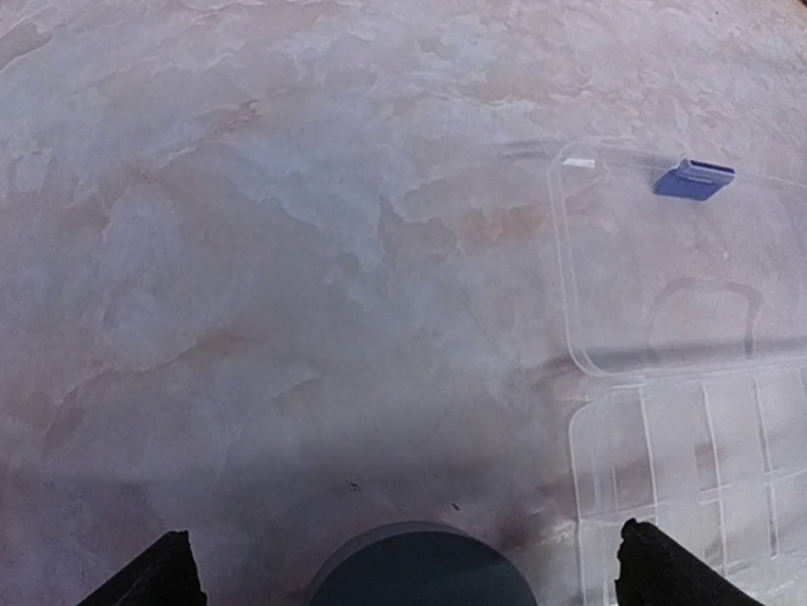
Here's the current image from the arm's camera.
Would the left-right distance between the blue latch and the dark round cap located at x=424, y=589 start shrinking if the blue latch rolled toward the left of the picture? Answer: yes
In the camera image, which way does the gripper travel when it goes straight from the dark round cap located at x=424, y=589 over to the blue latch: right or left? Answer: right
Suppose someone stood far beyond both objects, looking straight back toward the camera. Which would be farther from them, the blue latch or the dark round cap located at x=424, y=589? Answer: the dark round cap
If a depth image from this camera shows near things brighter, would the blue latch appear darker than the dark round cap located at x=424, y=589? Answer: yes
